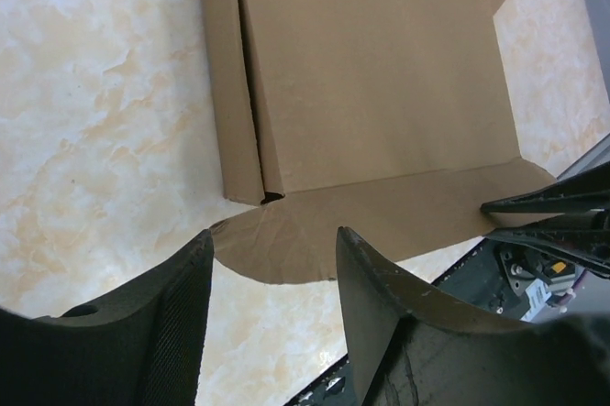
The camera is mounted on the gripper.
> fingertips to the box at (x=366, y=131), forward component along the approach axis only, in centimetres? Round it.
13 cm.
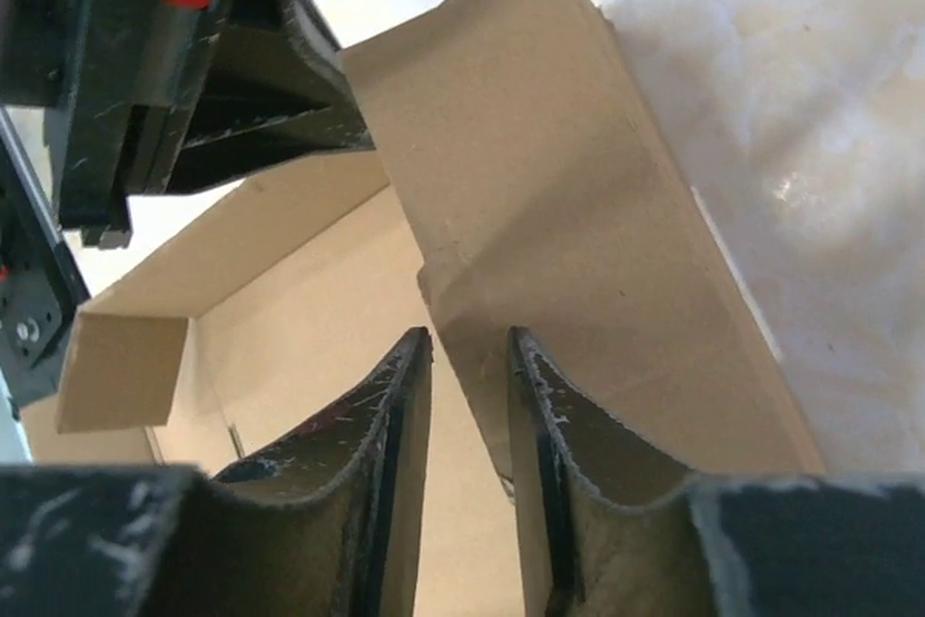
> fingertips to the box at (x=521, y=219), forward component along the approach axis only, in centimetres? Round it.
3 cm.
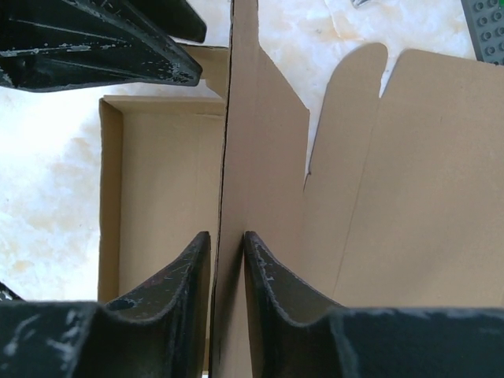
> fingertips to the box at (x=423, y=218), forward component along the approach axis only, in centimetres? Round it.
14 cm.
